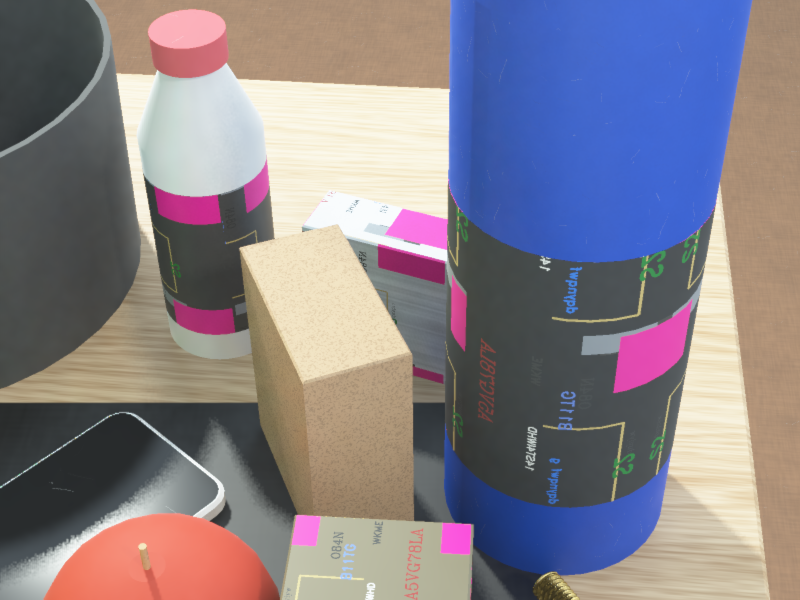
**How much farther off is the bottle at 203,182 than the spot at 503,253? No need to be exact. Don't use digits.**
Five inches.

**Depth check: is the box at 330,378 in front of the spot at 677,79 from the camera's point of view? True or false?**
False.

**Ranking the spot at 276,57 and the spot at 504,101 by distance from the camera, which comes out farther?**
The spot at 276,57.

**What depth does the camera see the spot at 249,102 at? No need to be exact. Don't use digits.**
Twenty-one inches.

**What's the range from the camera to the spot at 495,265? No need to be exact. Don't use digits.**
Seventeen inches.

